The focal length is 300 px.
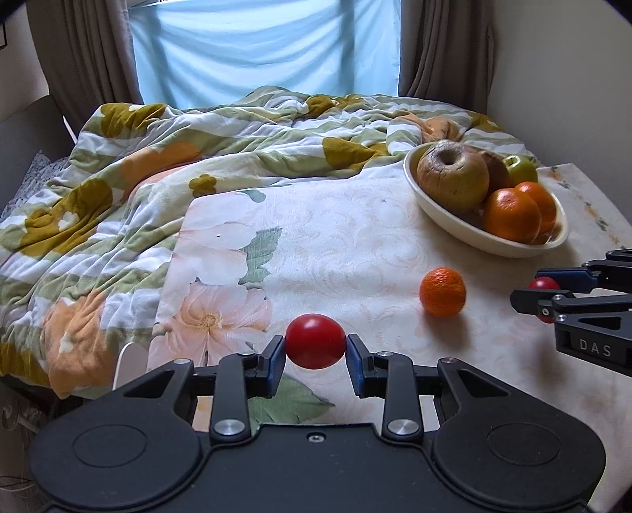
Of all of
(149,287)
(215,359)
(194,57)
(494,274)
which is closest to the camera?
(215,359)

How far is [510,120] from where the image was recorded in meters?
0.943

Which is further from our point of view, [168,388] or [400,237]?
[400,237]

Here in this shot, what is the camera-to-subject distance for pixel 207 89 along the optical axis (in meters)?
1.126

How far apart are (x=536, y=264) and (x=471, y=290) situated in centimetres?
9.3

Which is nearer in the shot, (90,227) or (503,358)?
(503,358)

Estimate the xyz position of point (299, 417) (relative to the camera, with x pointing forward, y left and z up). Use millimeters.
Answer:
(157, 10, -82)

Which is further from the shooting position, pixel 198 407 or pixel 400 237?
pixel 400 237

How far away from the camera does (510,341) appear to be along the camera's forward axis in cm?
17.9

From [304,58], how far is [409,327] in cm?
138.5

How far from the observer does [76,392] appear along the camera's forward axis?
390 millimetres

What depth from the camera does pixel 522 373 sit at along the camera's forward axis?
0.161 meters

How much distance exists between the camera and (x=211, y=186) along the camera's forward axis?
59.3 centimetres

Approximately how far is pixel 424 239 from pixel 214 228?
19.5 centimetres

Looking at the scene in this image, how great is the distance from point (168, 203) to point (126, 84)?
912mm

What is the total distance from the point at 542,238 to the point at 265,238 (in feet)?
0.876

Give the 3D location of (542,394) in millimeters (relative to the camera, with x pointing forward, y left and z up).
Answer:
(149, -158, -82)

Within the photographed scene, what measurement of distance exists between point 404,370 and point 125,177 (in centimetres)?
81.3

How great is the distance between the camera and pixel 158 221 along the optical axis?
0.546 metres

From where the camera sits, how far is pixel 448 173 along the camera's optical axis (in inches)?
8.75

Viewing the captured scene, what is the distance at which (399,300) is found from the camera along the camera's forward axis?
208mm

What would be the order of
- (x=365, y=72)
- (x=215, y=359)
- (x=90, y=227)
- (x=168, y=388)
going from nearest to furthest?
(x=168, y=388) → (x=215, y=359) → (x=90, y=227) → (x=365, y=72)

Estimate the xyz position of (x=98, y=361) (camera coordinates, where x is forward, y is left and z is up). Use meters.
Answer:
(0.391, 0.379, -0.148)
